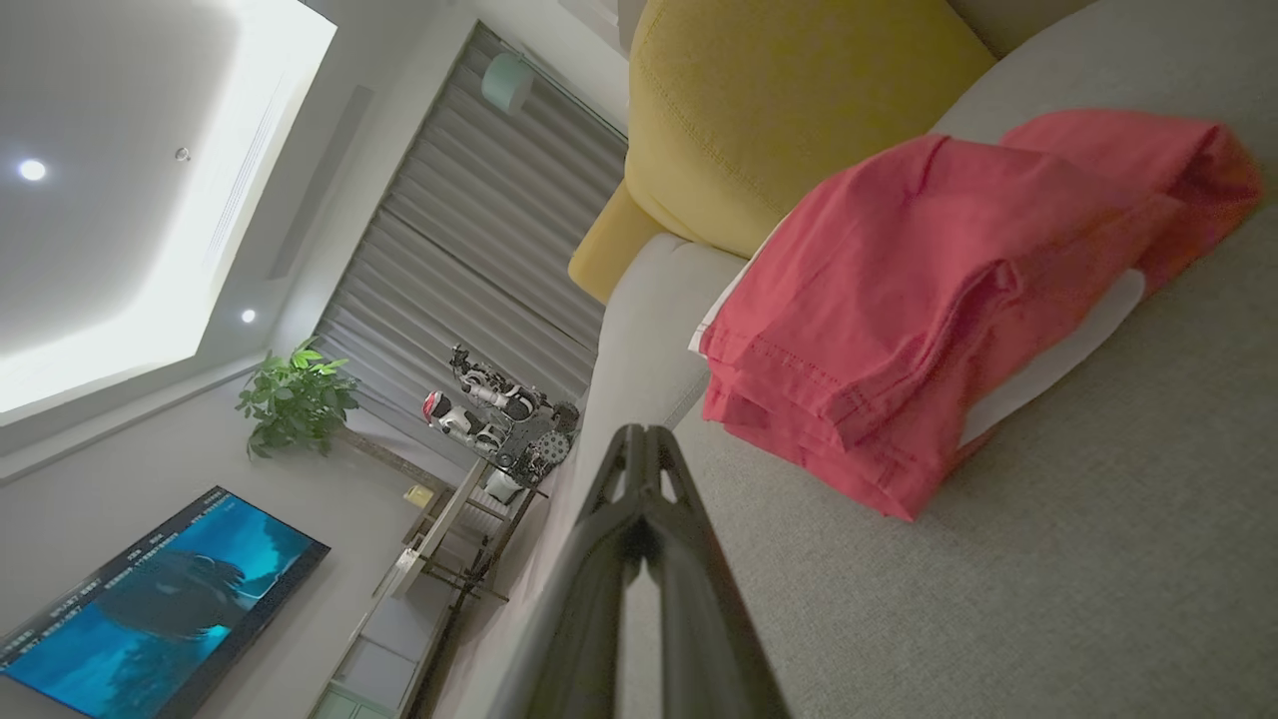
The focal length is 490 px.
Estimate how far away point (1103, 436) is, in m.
0.17
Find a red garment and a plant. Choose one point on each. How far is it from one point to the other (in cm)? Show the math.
Red garment: at (949, 299), depth ~ 17.8 cm
Plant: at (294, 404), depth ~ 317.1 cm
Gap across the image ~ 236.5 cm
Depth gap = 317.1 - 17.8 = 299.3 cm
Distance = sqrt(gap across the image**2 + depth gap**2) = sqrt(236.5**2 + 299.3**2) = 381.5 cm
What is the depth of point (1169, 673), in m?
0.13
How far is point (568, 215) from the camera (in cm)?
358.4
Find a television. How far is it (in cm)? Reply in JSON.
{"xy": [150, 590], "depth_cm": 210.7}
